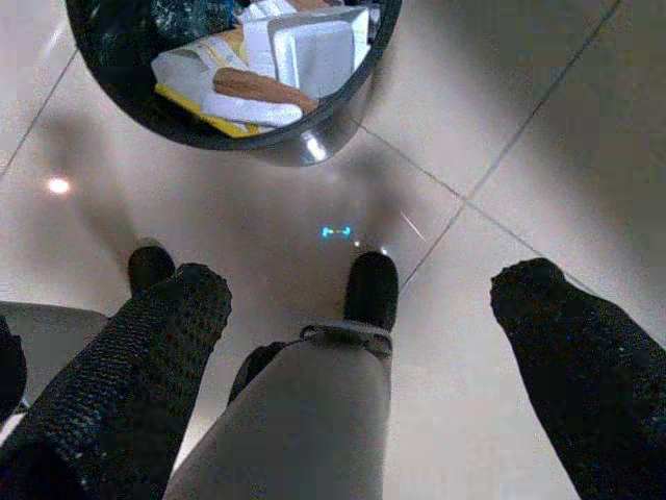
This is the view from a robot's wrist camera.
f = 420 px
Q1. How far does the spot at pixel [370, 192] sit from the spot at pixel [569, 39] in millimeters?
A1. Roughly 306 mm.

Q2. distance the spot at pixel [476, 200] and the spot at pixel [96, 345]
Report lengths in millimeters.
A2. It's about 540 mm.

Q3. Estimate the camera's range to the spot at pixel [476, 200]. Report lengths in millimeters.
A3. Approximately 555 mm.

